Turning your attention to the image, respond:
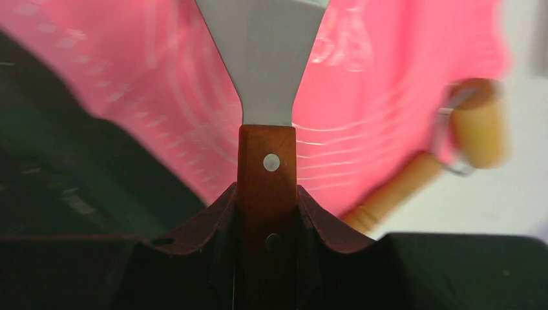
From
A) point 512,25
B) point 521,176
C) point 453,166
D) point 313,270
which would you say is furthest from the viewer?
point 521,176

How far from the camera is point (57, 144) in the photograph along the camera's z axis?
169mm

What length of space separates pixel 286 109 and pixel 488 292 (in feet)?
0.32

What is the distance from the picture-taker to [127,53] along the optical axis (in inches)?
6.19

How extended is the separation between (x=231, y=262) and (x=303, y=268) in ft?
0.09

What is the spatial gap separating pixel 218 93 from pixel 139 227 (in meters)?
0.12

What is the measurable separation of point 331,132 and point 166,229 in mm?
156

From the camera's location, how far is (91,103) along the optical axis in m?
0.16

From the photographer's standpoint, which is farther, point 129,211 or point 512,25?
point 512,25

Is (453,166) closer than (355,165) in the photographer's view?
No

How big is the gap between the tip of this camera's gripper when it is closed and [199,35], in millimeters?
98

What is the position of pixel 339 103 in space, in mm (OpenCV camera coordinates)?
(52, -39, 216)

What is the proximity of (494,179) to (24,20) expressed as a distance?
45.7cm

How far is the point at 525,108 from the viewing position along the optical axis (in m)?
0.29

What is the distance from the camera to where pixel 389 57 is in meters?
0.21

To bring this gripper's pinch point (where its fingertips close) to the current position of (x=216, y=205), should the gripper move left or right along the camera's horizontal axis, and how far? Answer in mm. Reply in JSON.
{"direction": "left", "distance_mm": 18}

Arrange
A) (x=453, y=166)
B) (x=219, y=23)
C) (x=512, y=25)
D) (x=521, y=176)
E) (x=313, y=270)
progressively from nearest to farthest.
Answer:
(x=313, y=270) < (x=219, y=23) < (x=512, y=25) < (x=453, y=166) < (x=521, y=176)

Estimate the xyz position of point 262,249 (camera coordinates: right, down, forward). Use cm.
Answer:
(-0.4, 3.6, 10.5)

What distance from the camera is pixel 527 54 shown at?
25.4cm

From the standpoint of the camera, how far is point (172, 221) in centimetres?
22.6

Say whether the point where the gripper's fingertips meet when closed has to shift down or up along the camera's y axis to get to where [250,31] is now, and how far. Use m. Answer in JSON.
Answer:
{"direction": "up", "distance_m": 0.067}

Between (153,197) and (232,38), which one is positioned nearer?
(232,38)

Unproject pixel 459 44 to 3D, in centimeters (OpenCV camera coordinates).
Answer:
(15.0, -8.8, 22.3)

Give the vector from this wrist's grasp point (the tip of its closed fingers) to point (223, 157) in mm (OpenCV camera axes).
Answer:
(-33, -16, 61)

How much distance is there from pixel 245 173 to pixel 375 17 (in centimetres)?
15.1

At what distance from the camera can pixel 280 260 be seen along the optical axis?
4.14 inches

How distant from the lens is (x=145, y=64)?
0.16 meters
